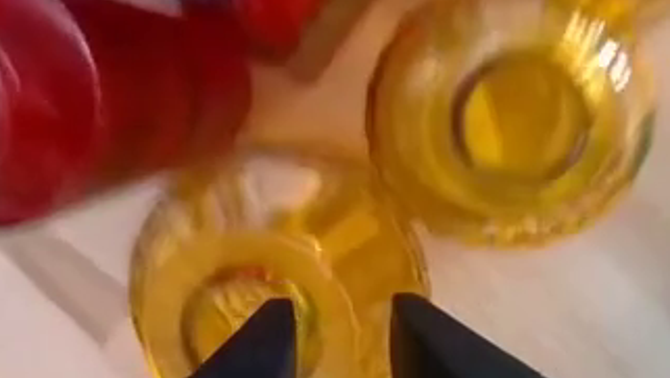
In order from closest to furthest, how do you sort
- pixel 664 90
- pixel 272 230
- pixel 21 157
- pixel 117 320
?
pixel 21 157 → pixel 272 230 → pixel 664 90 → pixel 117 320

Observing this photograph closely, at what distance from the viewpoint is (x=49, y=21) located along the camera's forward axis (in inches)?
4.60

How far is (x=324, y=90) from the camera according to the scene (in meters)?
0.240

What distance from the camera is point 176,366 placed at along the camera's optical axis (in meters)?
0.136

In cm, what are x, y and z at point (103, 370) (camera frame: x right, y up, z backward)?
(-10.6, -8.3, -30.0)

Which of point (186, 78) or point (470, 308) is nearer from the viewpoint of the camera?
point (186, 78)

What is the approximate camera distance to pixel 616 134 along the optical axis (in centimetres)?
13.2

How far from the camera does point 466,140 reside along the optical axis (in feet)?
0.425

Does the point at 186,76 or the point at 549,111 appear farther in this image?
the point at 186,76

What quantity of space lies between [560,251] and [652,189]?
0.033m

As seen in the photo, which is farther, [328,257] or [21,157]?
[328,257]

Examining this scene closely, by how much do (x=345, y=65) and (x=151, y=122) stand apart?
105mm

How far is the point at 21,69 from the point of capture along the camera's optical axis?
0.109 metres

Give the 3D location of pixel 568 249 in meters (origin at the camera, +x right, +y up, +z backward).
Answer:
(0.075, -0.020, -0.226)

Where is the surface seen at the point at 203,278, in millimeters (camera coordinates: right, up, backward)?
(-26, -18, -133)

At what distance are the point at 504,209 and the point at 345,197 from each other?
0.031 m

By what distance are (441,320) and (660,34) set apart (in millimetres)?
158

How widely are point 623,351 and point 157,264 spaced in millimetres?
167

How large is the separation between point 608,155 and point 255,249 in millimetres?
69

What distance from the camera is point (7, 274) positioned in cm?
29.8

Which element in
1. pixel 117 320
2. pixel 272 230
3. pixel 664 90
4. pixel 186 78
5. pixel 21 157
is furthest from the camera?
pixel 117 320

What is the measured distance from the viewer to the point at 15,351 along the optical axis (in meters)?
0.304

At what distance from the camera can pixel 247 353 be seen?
80mm
